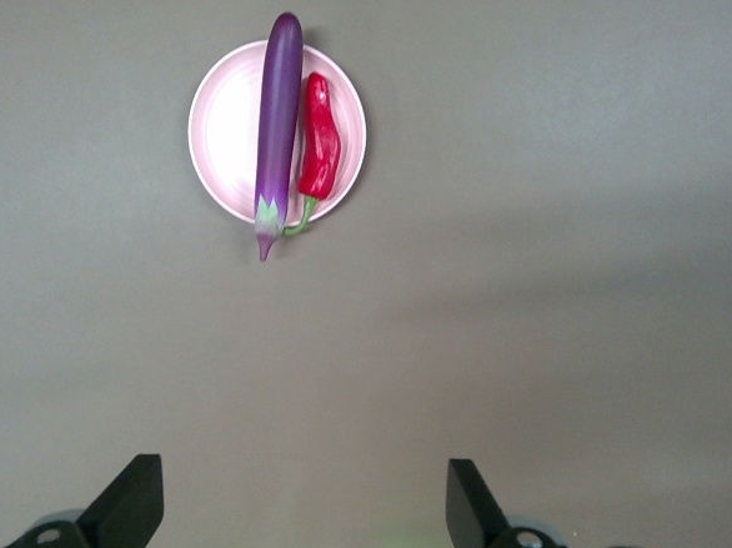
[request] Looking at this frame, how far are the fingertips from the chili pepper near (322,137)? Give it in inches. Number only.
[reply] 16.7
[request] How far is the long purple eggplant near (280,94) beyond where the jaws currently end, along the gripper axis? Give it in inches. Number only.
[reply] 14.0
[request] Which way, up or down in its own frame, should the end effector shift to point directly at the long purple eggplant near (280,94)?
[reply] up
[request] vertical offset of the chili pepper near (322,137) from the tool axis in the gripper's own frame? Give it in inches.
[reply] 8.2 up
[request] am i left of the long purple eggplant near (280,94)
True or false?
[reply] false
